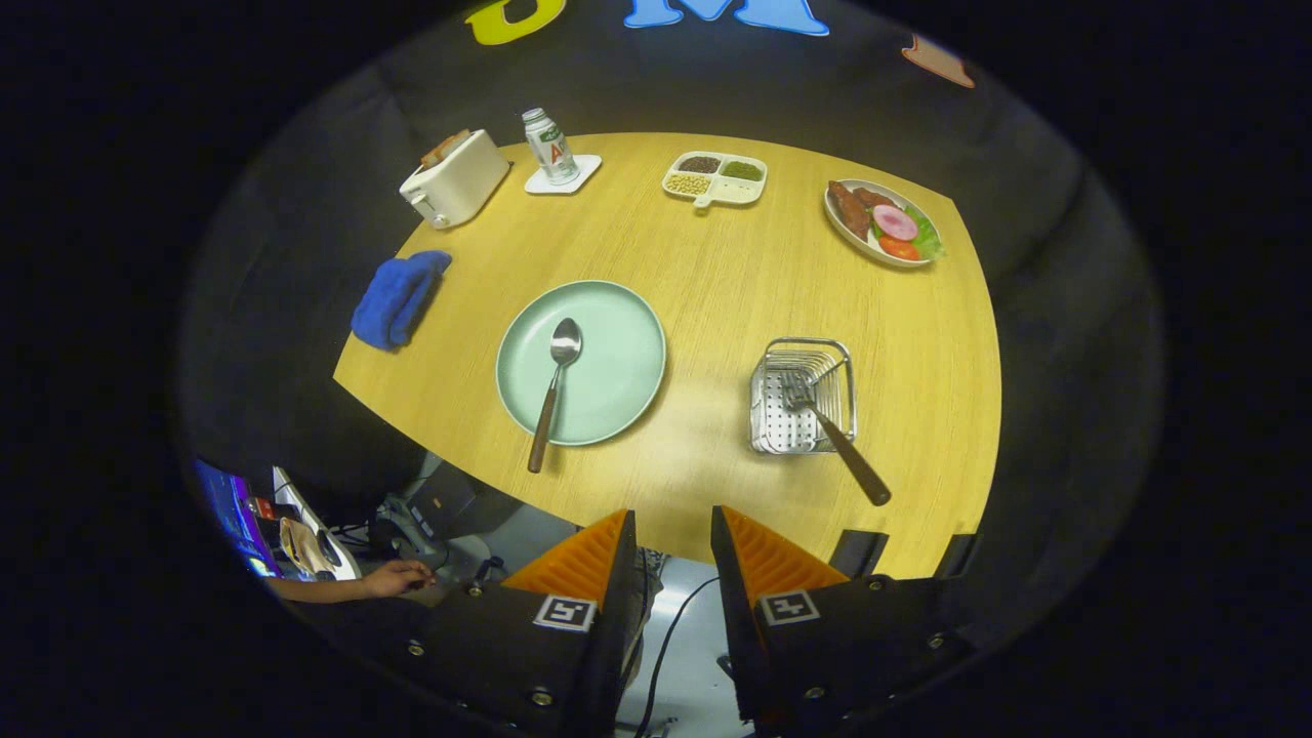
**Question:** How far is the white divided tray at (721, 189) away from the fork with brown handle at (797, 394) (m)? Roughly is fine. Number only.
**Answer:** 0.37

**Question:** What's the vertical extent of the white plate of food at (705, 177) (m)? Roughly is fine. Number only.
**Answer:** 0.02

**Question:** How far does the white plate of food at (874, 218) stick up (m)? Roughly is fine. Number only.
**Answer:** 0.05

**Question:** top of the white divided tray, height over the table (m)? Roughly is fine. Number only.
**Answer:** 0.02

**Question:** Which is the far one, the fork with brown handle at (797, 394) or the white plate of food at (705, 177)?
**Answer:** white plate of food

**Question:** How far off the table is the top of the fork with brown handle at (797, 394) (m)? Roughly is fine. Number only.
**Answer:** 0.16

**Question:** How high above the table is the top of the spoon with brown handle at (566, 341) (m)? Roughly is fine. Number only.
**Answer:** 0.05

